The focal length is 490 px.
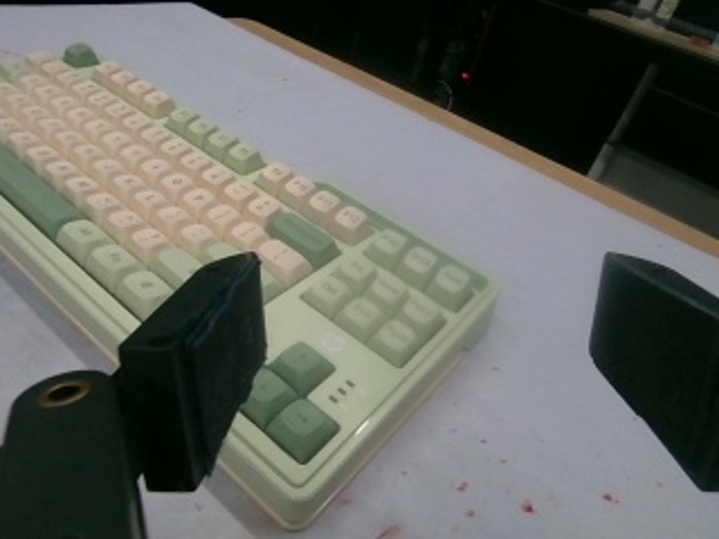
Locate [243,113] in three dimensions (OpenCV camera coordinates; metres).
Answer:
(-0.100, -0.136, 0.431)

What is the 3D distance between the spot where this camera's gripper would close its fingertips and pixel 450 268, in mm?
132

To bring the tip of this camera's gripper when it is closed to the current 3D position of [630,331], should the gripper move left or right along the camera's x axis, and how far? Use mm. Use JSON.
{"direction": "right", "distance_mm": 34}

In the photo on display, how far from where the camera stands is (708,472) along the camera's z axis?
0.069 m

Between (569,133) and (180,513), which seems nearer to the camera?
(180,513)

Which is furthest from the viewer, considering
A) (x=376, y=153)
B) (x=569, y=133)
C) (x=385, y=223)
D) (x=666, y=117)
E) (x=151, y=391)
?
(x=569, y=133)

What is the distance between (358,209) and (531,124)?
1.694 meters

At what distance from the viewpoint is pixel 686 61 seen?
1017 millimetres

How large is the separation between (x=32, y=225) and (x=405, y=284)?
0.178m

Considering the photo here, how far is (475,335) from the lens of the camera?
247mm

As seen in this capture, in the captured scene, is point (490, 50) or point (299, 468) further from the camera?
point (490, 50)

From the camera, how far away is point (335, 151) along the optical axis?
1.334ft

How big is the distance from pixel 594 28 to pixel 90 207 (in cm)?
123.9

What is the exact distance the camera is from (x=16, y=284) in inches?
9.27

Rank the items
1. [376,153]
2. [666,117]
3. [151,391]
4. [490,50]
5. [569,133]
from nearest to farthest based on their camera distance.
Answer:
[151,391] → [376,153] → [666,117] → [569,133] → [490,50]

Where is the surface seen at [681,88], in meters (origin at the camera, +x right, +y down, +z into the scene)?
(0.939, -0.527, 1.353)

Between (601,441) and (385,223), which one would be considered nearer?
(601,441)

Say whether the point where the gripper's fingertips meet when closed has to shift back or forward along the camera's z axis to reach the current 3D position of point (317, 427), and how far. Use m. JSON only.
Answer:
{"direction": "forward", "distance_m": 0.061}

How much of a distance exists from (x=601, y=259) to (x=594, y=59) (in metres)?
1.462

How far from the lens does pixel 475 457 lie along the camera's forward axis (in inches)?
8.13

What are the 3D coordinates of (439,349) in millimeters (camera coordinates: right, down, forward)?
(36, 35, 216)

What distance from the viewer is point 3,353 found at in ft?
0.675

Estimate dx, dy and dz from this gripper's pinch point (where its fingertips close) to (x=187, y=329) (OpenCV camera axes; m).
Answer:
(-0.041, 0.002, -0.040)

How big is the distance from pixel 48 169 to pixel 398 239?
18.3 cm

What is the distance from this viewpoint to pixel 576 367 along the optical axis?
0.857 feet

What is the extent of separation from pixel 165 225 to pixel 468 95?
1919 millimetres

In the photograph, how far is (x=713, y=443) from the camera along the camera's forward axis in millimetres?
68
